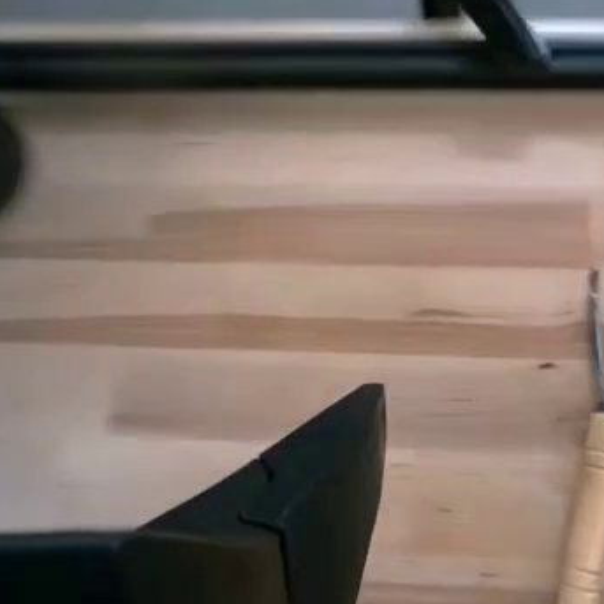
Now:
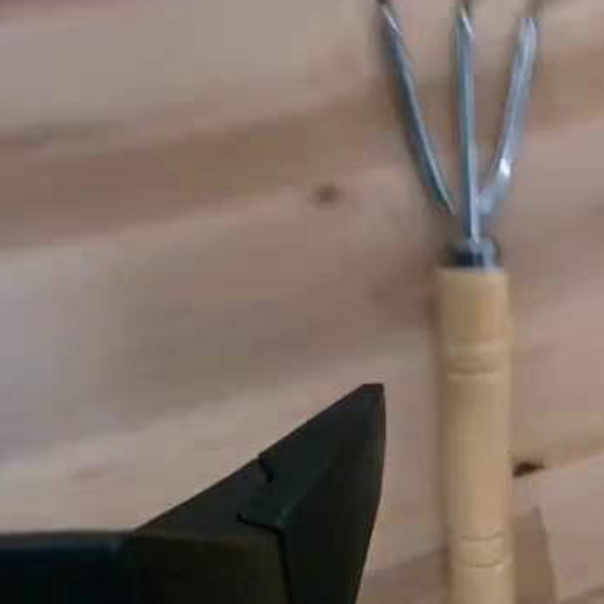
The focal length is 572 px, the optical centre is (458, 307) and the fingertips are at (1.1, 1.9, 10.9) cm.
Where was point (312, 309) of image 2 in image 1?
[523, 417]
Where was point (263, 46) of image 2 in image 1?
[536, 297]
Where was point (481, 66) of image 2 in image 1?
out of view
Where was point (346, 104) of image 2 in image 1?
[567, 328]
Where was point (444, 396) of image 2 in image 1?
[578, 482]
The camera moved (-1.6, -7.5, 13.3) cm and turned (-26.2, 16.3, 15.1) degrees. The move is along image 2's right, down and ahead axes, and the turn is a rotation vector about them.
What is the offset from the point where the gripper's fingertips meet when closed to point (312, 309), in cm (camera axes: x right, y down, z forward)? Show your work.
In image 1: (523, 417)
Lens distortion: small
Corrected for the turn = (523, 417) rotated by (26.2, -16.3, -15.1) degrees = (349, 152)
Parallax in y = 152 - 309 = -157 px
Pixels from centre = 152 - 307 = -155 px
Depth = (focal length * move down - pixels from centre * move ahead) / parallax = (572 * (-7.5) - (-155) * 13.3) / (-157) = (-4290 - (-2061.5)) / (-157) = -2228.5 / (-157) = 14.2 cm
Right of the camera = (x - centre x) * depth / focal length = (312 - 458) * 14.2 / 572 = -3.6 cm
Down from the camera = (y - centre y) * depth / focal length = (309 - 307) * 14.2 / 572 = 0.0 cm
From the fingertips = (right, down, depth) - fingertips = (-3.6, 0.0, 14.2) - (1.1, 1.9, 10.9) = (-4.7, -1.9, 3.3) cm
Is that point where the fingertips would close? no
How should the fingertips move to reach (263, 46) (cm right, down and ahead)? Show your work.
In image 1: (536, 297)
Lens distortion: small
Corrected for the turn = (536, 297) rotated by (26.2, -16.3, -15.1) degrees = (326, 13)
Parallax in x = 326 - 263 = 63 px
Pixels from centre = 326 - 458 = -132 px
Depth = (focal length * move right - pixels from centre * move ahead) / parallax = (572 * (-1.6) - (-132) * 13.3) / 63 = (-915.2 - (-1755.6)) / 63 = 840.4 / 63 = 13.3 cm
Right of the camera = (x - centre x) * depth / focal length = (263 - 458) * 13.3 / 572 = -4.5 cm
Down from the camera = (y - centre y) * depth / focal length = (46 - 307) * 13.3 / 572 = -6.1 cm
From the fingertips = (right, down, depth) - fingertips = (-4.5, -6.1, 13.3) - (1.1, 1.9, 10.9) = (-5.6, -8.0, 2.4) cm
Is that point where the fingertips would close? no
